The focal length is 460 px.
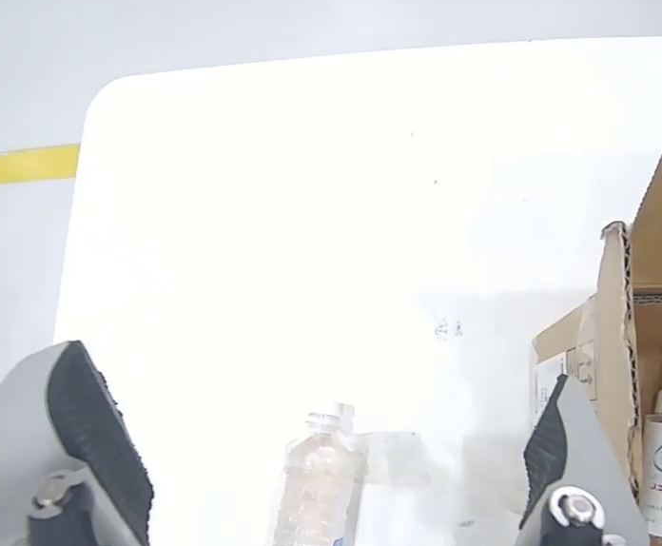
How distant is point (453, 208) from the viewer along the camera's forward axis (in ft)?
1.421

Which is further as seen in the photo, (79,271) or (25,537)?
(79,271)

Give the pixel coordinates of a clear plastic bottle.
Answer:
[310, 527]

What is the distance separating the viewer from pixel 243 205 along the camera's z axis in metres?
0.474

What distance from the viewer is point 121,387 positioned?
0.443 m

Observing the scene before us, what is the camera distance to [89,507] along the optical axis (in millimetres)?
77

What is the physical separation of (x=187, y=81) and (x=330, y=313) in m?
0.307

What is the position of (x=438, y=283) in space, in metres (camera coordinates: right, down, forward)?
(0.097, 0.010, 0.416)

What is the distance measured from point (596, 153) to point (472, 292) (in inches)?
6.57

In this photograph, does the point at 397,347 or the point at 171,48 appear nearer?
the point at 397,347

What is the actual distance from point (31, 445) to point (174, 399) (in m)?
0.371

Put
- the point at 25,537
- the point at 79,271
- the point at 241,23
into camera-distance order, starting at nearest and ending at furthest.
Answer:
the point at 25,537
the point at 79,271
the point at 241,23

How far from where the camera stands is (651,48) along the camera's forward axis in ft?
1.453

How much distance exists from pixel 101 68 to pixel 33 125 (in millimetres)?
259

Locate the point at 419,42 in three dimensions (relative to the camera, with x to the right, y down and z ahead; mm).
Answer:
(216, -557, 1205)

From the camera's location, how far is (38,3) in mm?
1489

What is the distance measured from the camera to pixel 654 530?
0.964 ft

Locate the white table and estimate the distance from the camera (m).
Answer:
[266,184], 0.476 m

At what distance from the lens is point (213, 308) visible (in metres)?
0.448
